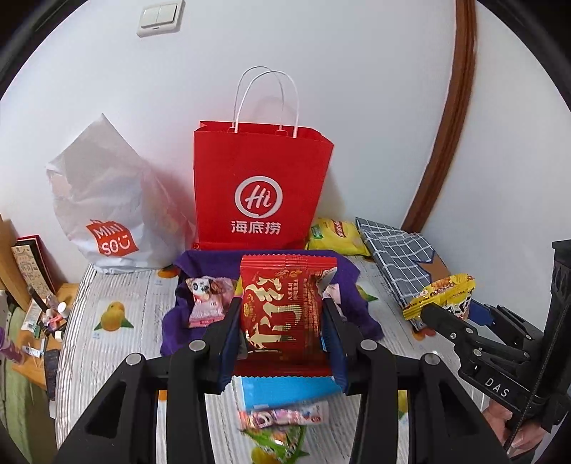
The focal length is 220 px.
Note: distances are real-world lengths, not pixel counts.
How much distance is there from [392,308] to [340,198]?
32.3 cm

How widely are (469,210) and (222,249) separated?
69.0 cm

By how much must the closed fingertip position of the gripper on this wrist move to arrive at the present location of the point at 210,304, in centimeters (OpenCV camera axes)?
(-10.9, 5.2, 18.6)

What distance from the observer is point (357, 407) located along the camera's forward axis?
0.263m

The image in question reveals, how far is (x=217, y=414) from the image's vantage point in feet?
0.760

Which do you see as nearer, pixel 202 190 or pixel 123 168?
pixel 123 168

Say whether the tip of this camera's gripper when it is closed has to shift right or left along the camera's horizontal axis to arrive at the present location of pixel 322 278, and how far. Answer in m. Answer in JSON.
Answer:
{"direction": "right", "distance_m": 0.021}

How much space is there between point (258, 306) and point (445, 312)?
0.141m

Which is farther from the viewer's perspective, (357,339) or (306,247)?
(306,247)

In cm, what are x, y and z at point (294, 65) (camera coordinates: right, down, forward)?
(2.6, -37.4, 33.5)

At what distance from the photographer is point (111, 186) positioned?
243mm

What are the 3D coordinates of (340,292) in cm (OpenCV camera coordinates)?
(11.8, 9.0, 42.5)

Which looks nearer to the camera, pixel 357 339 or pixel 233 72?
pixel 357 339

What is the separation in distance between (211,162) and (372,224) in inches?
19.71

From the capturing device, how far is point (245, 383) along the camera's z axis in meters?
0.230

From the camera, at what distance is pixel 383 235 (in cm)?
60.9

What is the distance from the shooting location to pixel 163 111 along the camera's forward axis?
0.328 meters

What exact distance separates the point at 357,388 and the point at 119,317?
409 millimetres

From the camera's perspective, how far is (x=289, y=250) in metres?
0.468

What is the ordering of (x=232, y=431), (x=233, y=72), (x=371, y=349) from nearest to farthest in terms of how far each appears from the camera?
(x=371, y=349) < (x=232, y=431) < (x=233, y=72)

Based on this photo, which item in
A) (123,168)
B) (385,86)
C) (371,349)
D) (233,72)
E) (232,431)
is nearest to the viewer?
(371,349)

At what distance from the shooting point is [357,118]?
0.443 meters

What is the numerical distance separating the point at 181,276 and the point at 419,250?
643 mm

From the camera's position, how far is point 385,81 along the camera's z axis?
15.01 inches

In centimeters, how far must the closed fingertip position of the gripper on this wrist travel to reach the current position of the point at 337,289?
32.4

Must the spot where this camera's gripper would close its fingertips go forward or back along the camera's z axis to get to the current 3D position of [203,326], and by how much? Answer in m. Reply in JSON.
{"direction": "forward", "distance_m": 0.191}

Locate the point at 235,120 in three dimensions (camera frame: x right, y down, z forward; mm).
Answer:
(-94, -256, 382)
